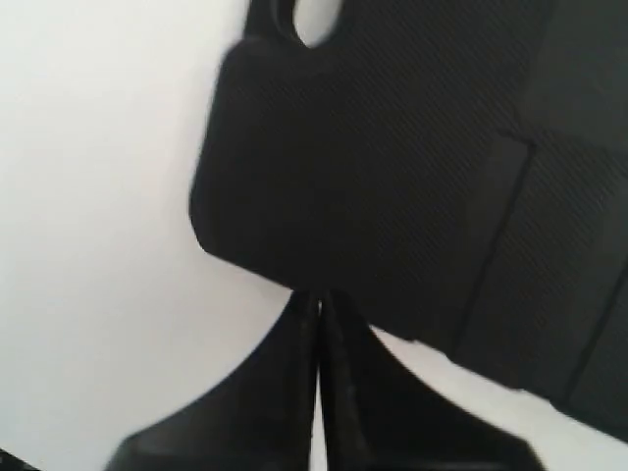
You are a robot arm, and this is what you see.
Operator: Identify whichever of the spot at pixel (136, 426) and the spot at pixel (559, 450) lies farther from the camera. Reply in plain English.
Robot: The spot at pixel (136, 426), by depth.
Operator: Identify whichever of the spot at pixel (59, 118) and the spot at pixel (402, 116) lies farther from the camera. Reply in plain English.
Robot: The spot at pixel (59, 118), by depth.
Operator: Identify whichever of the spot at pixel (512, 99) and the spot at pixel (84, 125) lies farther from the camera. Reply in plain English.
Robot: The spot at pixel (84, 125), by depth.
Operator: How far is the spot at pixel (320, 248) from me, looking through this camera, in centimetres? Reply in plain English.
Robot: Looks like 17.2 centimetres.
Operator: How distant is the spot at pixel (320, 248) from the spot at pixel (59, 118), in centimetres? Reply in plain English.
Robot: 18.1 centimetres or so.
